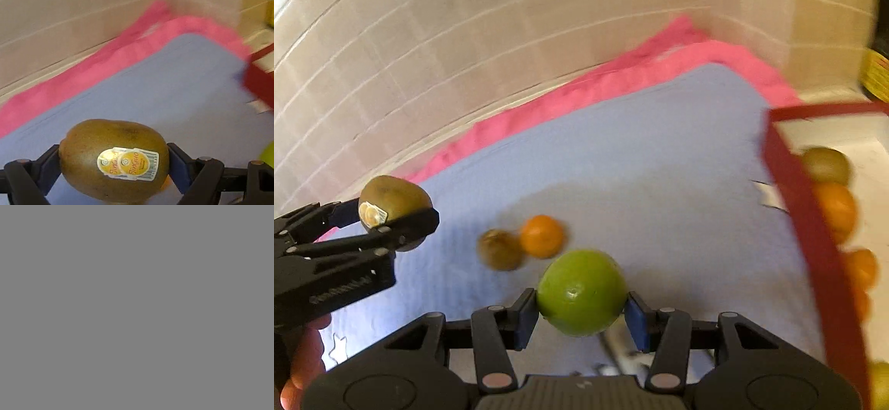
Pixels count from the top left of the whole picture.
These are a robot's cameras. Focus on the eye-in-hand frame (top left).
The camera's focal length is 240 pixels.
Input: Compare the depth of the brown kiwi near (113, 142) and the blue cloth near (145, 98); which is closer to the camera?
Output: The brown kiwi.
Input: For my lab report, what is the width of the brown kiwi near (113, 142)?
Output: Around 5.8 cm.
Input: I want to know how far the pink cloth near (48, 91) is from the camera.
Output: Around 40.8 cm.
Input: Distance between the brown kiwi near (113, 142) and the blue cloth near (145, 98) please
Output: Around 28.4 cm.
